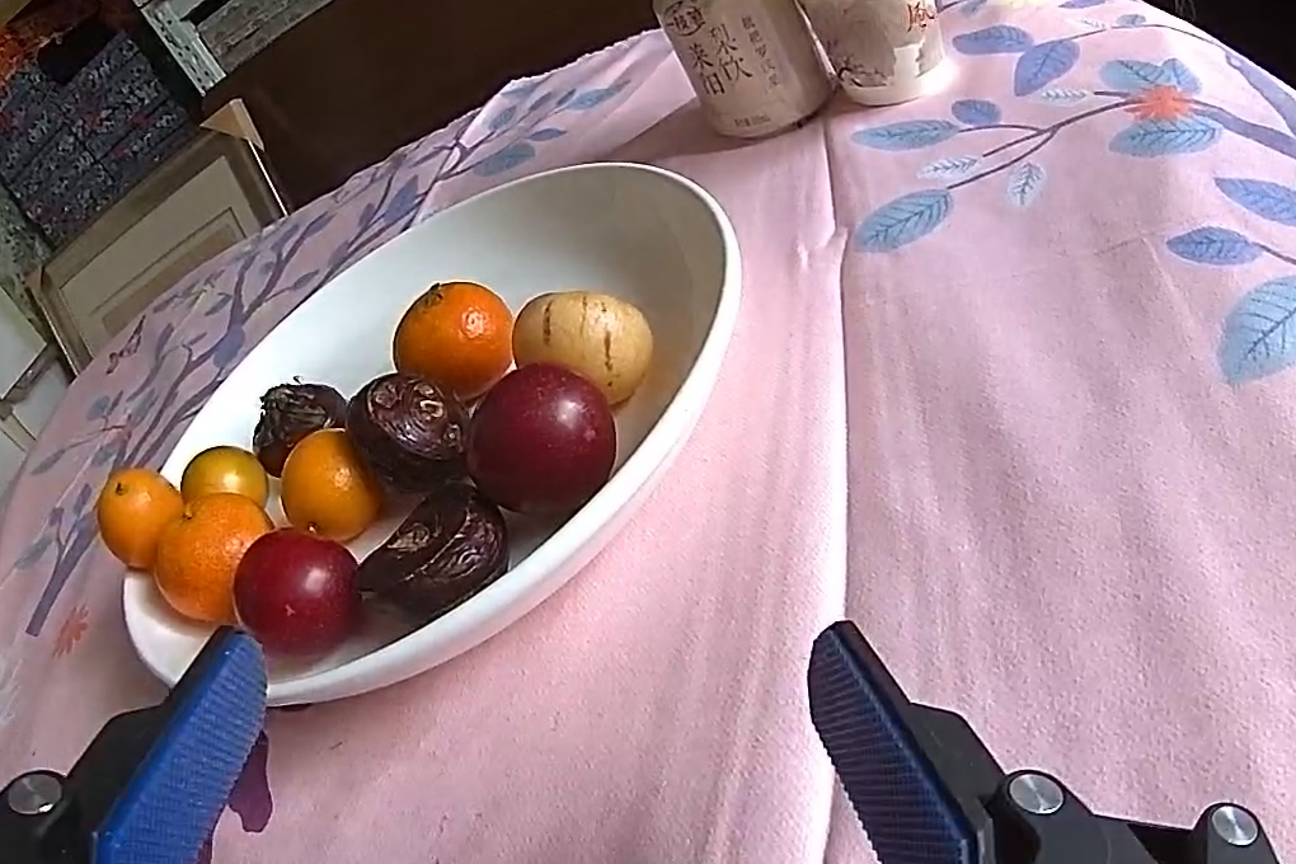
[INFO] gripper opening for the dark fruit at (545, 444): 1.5 inches
[INFO] distance between the white bowl at (637, 231) and the can at (728, 13): 4.6 inches
[INFO] camera-to-dark fruit at (545, 444) distance: 7.7 inches
